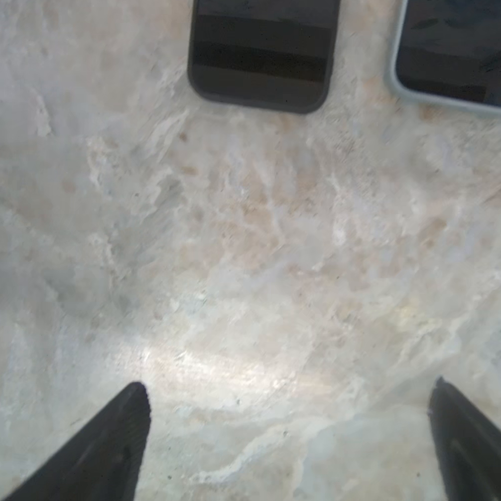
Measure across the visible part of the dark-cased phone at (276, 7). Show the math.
Physical span ≈ 7.3 cm
Edge pixels: (193, 0), (338, 13)
Apparent span = √((338 - 193)² + (13 - 0)²) = 146 px
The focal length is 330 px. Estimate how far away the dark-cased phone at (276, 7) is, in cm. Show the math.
Depth = focal length · physical span / apparent span = 330 · 7.3 / 146 = 16.5 cm
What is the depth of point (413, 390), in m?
0.193
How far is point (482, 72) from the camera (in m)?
0.165
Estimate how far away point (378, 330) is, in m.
0.190
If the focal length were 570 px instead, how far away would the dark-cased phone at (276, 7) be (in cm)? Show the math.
Depth = focal length · physical span / apparent span = 570 · 7.3 / 146 = 28.5 cm
